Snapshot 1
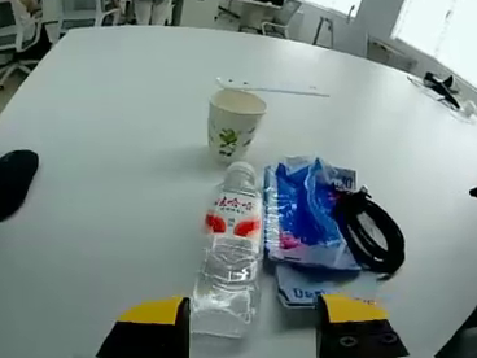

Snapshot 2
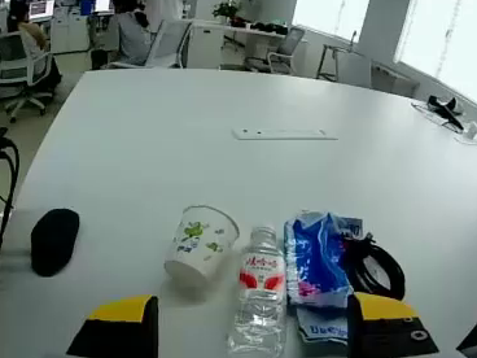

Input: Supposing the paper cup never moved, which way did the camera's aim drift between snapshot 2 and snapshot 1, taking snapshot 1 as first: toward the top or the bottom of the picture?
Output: The top.
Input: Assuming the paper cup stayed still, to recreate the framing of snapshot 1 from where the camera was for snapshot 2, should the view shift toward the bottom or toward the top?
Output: Toward the bottom.
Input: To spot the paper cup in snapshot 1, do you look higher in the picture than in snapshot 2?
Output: Yes.
